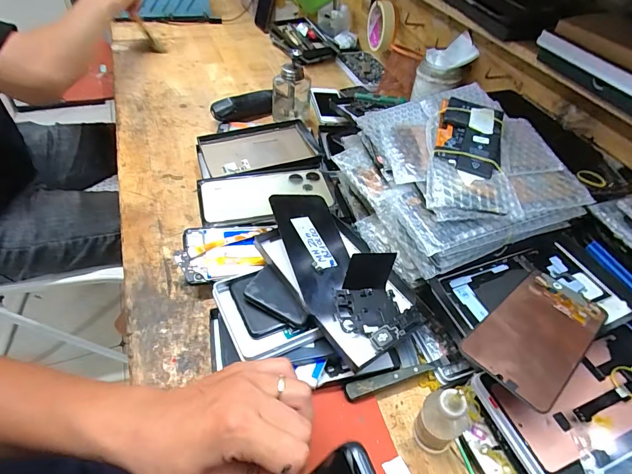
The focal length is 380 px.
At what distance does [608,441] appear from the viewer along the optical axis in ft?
0.99

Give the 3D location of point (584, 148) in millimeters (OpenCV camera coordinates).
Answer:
(322, -106, 454)

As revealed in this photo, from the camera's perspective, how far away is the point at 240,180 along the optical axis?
1.674ft

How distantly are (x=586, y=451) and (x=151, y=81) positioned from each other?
0.83 m

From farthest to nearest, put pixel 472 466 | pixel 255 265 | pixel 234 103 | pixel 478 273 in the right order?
pixel 234 103, pixel 255 265, pixel 478 273, pixel 472 466

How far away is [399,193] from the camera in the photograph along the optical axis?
37.5cm

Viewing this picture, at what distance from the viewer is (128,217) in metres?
0.50

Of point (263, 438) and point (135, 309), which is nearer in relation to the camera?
point (263, 438)

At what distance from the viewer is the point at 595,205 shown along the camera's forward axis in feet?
1.26

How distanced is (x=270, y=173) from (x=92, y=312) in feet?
3.24

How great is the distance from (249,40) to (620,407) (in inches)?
38.62

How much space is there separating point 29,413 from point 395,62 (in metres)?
0.71

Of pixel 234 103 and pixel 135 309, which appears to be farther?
pixel 234 103

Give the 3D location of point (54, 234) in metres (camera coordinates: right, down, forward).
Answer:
(-0.479, -0.005, 0.693)

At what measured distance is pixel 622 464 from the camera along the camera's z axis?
299 millimetres

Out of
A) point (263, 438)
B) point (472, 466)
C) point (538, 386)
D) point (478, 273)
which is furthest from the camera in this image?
point (478, 273)

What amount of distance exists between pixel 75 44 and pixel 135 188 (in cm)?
47.7

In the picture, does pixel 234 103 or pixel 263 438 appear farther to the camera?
pixel 234 103

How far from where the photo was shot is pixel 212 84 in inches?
30.81

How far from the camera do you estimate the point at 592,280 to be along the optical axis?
393 mm

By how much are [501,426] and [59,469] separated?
1.466ft

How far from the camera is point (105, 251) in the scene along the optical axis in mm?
750

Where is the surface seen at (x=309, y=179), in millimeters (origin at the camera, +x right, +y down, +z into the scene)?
(-9, -80, 527)
